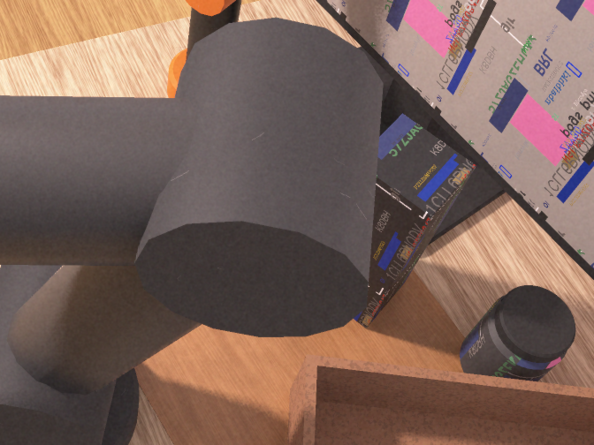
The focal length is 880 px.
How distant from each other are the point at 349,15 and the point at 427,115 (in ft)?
0.393

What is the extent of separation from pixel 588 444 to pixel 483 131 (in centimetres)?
28.1

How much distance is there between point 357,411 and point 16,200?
44.2cm

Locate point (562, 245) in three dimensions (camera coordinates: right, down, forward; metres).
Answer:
(0.227, 0.020, 0.756)

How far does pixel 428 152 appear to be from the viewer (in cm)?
64.5

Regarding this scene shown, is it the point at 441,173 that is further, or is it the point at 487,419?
the point at 487,419

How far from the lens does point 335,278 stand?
0.354 metres

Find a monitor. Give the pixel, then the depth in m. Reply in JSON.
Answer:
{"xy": [545, 120], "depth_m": 0.701}

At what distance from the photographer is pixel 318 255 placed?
34.0cm

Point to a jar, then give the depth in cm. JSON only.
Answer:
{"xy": [520, 335], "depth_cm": 68.9}

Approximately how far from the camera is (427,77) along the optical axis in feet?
2.581

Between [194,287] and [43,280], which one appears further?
[43,280]

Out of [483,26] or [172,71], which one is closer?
[483,26]

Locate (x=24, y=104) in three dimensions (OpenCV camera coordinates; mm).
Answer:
(-115, -50, 369)

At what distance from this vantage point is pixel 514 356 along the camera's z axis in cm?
69.8

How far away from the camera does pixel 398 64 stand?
810 millimetres

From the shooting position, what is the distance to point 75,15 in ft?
6.652

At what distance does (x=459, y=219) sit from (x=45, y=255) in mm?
539

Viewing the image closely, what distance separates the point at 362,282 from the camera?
0.354 meters
